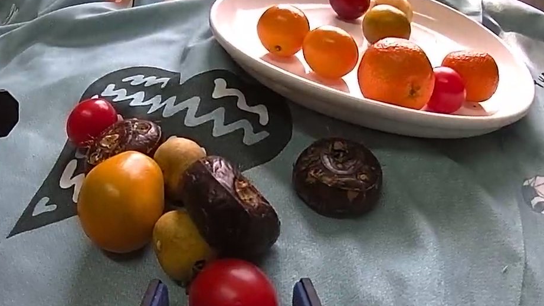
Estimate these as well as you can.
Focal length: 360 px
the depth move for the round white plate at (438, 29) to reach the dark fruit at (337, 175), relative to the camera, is closer
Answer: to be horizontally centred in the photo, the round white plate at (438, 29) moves left.
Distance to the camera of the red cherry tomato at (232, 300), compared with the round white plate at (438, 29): closer.
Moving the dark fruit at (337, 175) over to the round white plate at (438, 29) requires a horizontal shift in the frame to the right.
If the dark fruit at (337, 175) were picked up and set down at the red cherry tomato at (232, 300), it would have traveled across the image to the left.
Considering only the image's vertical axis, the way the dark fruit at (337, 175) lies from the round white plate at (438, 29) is down.
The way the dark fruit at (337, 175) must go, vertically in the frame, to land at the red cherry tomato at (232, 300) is down.
